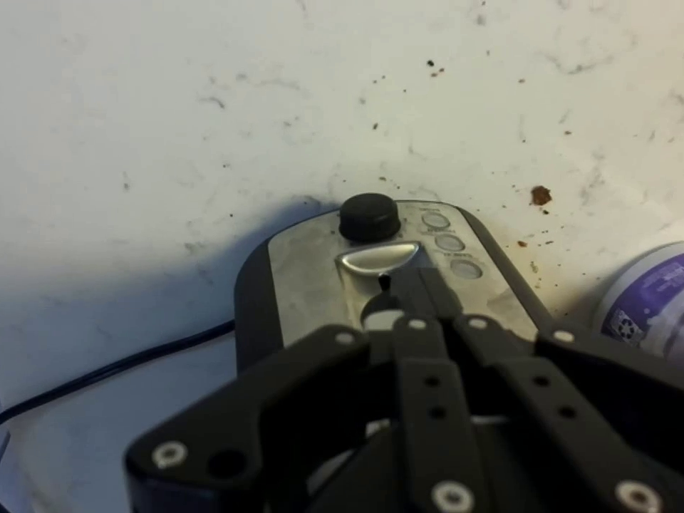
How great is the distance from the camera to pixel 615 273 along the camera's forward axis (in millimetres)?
351

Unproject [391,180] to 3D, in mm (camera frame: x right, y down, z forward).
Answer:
(27, -41, 285)

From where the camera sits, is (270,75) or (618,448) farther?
(270,75)

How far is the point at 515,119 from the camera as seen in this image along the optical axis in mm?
278

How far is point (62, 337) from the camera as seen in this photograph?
301 millimetres

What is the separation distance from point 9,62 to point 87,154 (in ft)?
0.159

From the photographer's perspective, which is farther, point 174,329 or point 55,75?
point 174,329

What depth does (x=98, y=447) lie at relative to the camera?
0.356m

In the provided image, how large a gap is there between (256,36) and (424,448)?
20.7 centimetres

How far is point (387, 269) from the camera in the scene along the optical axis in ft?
0.774

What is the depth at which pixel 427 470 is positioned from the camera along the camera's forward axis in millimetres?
74

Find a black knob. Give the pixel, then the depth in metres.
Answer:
(370, 220), 0.236 metres

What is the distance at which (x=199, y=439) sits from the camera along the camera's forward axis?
8.9 cm

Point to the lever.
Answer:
[385,282]

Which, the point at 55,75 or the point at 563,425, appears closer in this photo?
the point at 563,425

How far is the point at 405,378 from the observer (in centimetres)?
10.0

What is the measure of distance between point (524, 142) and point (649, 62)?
0.072 m

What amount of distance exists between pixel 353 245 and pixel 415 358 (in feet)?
0.430

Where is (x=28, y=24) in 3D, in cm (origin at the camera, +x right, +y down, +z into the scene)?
(-13.1, -9.7, 21.5)
